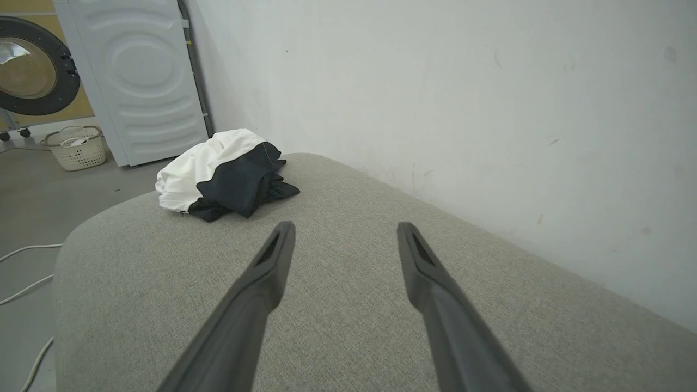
To pick up the garment at pixel (x=221, y=180), how wide is it across?
[1] 12.2 cm [2] 19.0 cm [3] 45.8 cm [4] 29.5 cm

2

How much distance separates the camera from the garment at pixel (x=221, y=180)?
[1] 37.9 cm [2] 181.3 cm [3] 82.9 cm [4] 396.8 cm

1

